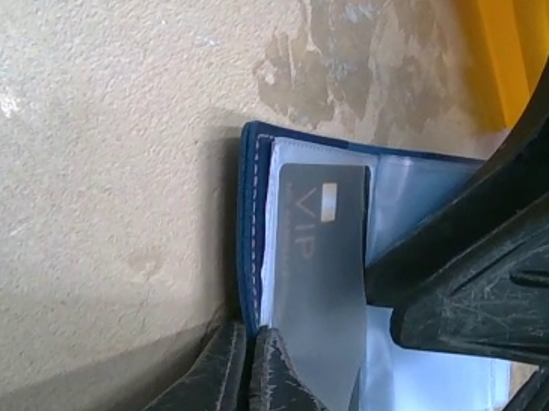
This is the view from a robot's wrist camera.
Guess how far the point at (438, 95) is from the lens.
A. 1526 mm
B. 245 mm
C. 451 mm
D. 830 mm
B

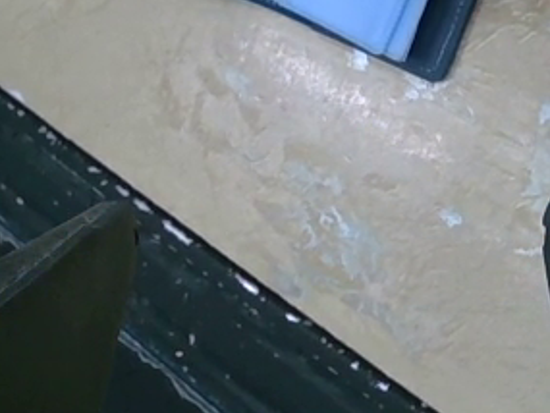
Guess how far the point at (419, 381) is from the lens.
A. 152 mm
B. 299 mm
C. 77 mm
B

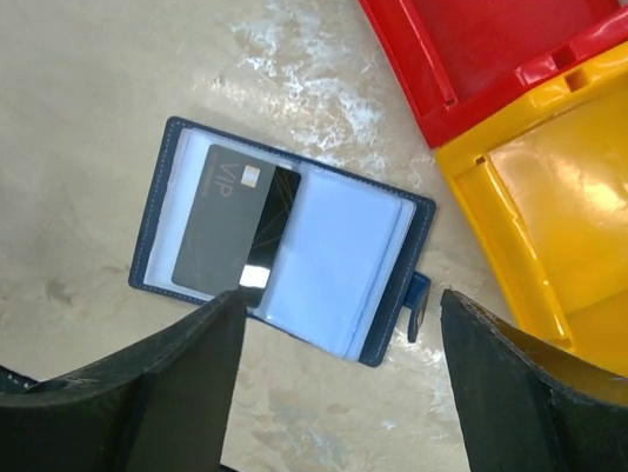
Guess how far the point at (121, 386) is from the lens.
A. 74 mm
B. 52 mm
A

